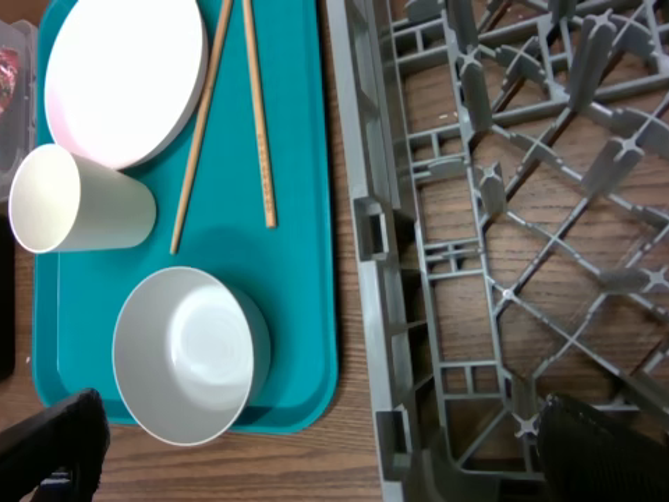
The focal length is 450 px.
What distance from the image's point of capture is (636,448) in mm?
70

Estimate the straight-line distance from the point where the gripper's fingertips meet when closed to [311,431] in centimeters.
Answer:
24.0

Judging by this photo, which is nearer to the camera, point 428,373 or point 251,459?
point 428,373

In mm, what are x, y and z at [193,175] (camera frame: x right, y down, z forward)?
(-116, -62, 365)

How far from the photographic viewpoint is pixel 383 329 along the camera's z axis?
200mm

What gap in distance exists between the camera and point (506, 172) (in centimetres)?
28.2

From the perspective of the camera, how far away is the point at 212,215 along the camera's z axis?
1.171ft

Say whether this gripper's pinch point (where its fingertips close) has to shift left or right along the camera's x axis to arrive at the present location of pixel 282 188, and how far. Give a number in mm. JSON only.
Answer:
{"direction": "left", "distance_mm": 36}

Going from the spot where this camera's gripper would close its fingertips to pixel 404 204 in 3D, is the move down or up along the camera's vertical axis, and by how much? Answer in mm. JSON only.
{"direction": "up", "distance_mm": 62}

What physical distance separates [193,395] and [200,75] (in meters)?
0.251

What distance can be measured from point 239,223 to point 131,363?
5.14 inches

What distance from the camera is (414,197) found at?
0.288 meters

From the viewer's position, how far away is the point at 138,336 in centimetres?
33.6

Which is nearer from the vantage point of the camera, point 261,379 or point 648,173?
point 648,173

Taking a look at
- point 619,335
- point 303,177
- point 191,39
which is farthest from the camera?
point 191,39

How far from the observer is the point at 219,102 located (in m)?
0.362

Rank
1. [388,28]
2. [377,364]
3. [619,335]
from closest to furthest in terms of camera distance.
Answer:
1. [377,364]
2. [619,335]
3. [388,28]

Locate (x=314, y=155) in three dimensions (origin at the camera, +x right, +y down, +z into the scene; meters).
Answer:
(-0.015, -0.069, 0.326)

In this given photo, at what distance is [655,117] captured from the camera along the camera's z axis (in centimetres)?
24.8

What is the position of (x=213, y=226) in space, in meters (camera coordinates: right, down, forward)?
(-0.096, -0.019, 0.356)

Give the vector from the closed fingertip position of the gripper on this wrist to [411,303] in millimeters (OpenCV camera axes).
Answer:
(52, -1, 193)

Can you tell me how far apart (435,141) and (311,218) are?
100 mm

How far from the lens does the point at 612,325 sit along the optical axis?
0.254 meters

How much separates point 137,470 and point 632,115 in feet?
1.409

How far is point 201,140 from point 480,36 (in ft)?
0.721

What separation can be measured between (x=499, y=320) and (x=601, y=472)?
0.683ft

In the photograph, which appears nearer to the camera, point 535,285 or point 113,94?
point 535,285
